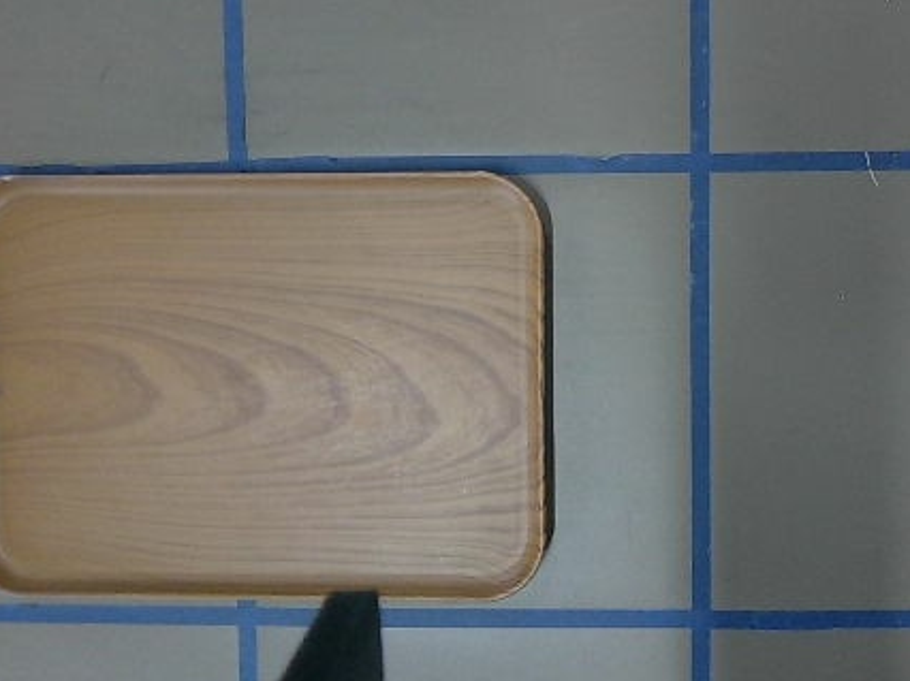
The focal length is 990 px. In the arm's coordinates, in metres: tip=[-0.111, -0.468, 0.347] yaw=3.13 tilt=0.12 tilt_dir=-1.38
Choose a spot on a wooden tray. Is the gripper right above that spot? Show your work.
Wooden tray: pixel (244, 383)
Where the gripper would land: (648, 372)
Error right in the image ~ -0.214 m
Error up in the image ~ 0.000 m
Image right, in the arm's axes = (cos(yaw), sin(yaw)) = (cos(3.13), sin(3.13)) = (-1.000, 0.012)
Image up, in the arm's axes = (-sin(yaw), cos(yaw)) = (-0.012, -1.000)
Move = error right * image right + error up * image up = -0.214 * (-1.000, 0.012) + 0.000 * (-0.012, -1.000) = (0.214, -0.003) m
Target = tip + move = (-0.111, -0.468) + (0.214, -0.003) = (0.103, -0.471) m
Distance to move = sqrt(0.214**2 + (-0.003)**2) = 0.214 m
Lined up (within 0.02 m)? 0.214 >= 0.02, so no
